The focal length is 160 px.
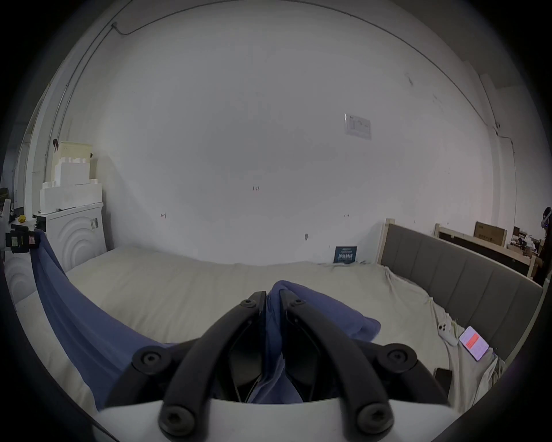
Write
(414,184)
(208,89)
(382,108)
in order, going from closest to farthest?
(208,89) → (382,108) → (414,184)

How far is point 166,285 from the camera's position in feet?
2.012

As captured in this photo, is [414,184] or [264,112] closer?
[264,112]

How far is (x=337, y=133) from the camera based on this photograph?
3.056 feet

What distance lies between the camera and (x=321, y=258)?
1.071m

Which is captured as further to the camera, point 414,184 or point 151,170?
point 414,184

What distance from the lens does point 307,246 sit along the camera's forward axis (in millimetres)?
1047

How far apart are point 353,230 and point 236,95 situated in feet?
3.935

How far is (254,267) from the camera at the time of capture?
0.927 metres

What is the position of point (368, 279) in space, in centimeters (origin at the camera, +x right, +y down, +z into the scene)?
(50.6, 32.1, 77.5)

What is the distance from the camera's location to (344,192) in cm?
100.6

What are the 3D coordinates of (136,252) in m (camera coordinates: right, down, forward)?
(-0.960, 0.211, 0.844)

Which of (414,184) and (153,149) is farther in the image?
(414,184)

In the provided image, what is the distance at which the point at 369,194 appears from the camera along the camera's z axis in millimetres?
1020

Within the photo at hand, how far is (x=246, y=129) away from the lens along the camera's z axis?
889 millimetres

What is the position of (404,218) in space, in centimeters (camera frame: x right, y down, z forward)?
(105.6, -2.4, 108.0)

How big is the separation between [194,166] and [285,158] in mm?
562

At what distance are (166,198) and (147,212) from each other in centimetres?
19.5

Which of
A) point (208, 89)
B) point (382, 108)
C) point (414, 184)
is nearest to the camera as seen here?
point (208, 89)

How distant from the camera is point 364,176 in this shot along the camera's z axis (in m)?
0.995

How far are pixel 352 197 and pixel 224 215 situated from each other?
2.743 ft

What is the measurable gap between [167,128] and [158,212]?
1.903 feet

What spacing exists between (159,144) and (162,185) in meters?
0.288
